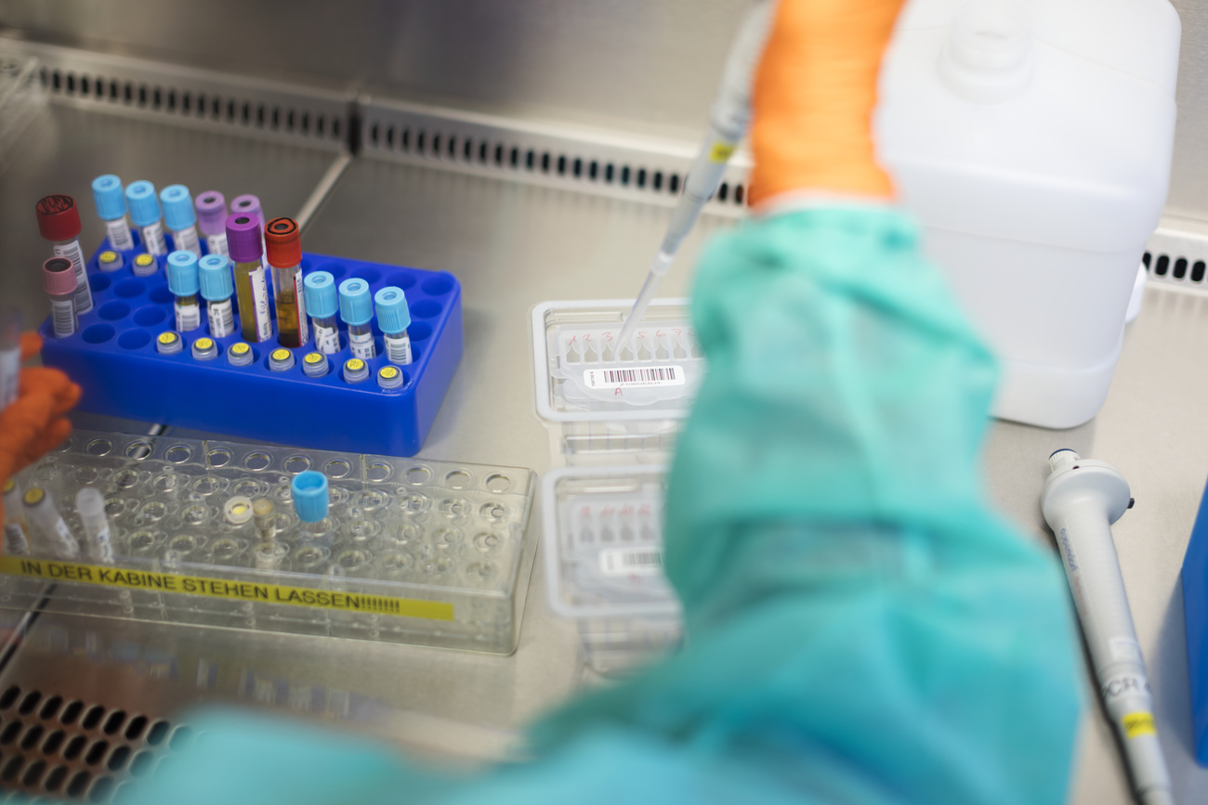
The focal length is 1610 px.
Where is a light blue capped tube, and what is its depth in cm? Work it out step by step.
Position in the image: (217, 293)
Opposite edges: (212, 254), (224, 337)
Span in the image = sqrt((224 - 212)^2 + (337 - 254)^2) = 84 px
Real span ≈ 4.1 cm
Distance = focal length * real span / span in the image = 1610 * 4.1 / 84 = 78.6 cm
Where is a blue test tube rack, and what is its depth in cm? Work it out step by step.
Position in the image: (254, 386)
Opposite edges: (44, 354), (450, 375)
Span in the image = sqrt((450 - 44)^2 + (375 - 354)^2) = 407 px
Real span ≈ 20.4 cm
Distance = focal length * real span / span in the image = 1610 * 20.4 / 407 = 80.7 cm
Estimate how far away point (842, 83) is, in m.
0.591
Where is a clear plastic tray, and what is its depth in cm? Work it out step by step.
Position in the image: (609, 563)
Opposite edges: (590, 468), (631, 667)
Span in the image = sqrt((631 - 590)^2 + (667 - 468)^2) = 203 px
Real span ≈ 8.9 cm
Distance = focal length * real span / span in the image = 1610 * 8.9 / 203 = 70.6 cm
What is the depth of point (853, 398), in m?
0.530
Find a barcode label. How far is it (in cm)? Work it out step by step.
Position in the image: (635, 377)
Opposite edges: (584, 379), (683, 375)
Span in the image = sqrt((683 - 584)^2 + (379 - 375)^2) = 99 px
Real span ≈ 4.8 cm
Distance = focal length * real span / span in the image = 1610 * 4.8 / 99 = 78.1 cm
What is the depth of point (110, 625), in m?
0.744
